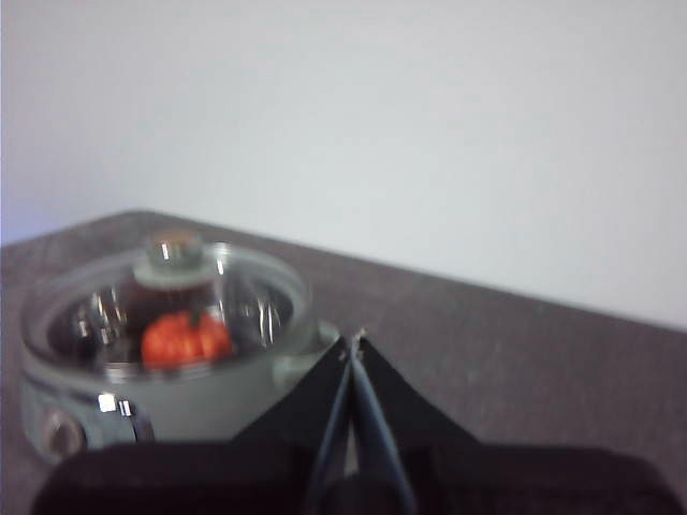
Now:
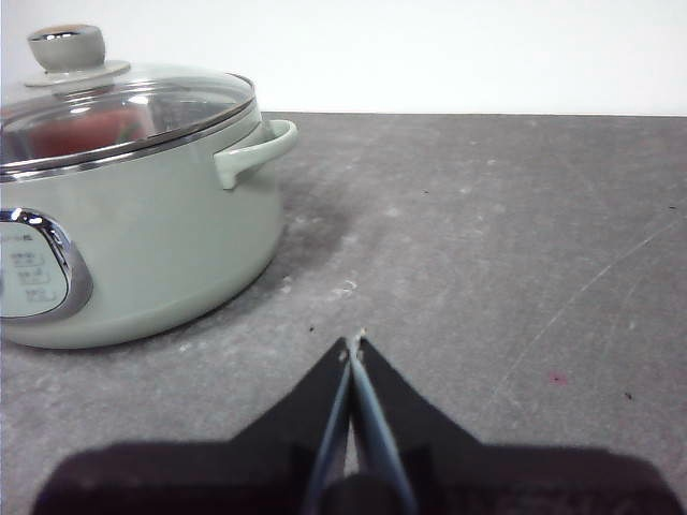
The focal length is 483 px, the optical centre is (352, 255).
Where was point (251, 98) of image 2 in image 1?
[308, 303]
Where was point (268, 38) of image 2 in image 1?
[318, 190]
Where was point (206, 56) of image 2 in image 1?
[261, 193]
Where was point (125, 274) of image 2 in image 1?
hidden
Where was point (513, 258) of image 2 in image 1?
hidden
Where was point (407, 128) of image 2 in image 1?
[428, 291]
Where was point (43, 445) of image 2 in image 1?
out of view
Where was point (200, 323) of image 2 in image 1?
hidden
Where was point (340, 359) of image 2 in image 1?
on the gripper
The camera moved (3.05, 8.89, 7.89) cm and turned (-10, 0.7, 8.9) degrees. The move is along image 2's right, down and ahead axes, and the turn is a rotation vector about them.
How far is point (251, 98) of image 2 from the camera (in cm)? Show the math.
Match in image 1: (308, 303)
Lens distortion: small
With the camera's turn undone = (308, 303) rotated by (10, -0.7, -8.9) degrees = (304, 226)
Parallax in y = 226 - 98 = 128 px
Pixels from centre = 226 - 255 = -29 px
Depth = (focal length · move down - pixels from centre · move ahead) / parallax = (483 · 8.89 - (-29) · 7.89) / 128 = (4293.87 - (-228.81)) / 128 = 4522.68 / 128 = 35.3 cm
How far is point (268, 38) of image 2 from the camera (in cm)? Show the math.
Match in image 1: (318, 190)
Lens distortion: small
With the camera's turn undone = (318, 190) rotated by (10, -0.7, -8.9) degrees = (294, 108)
Parallax in y = 108 - 38 = 70 px
Pixels from centre = 108 - 255 = -147 px
Depth = (focal length · move down - pixels from centre · move ahead) / parallax = (483 · 8.89 - (-147) · 7.89) / 70 = (4293.87 - (-1159.83)) / 70 = 5453.7 / 70 = 77.9 cm
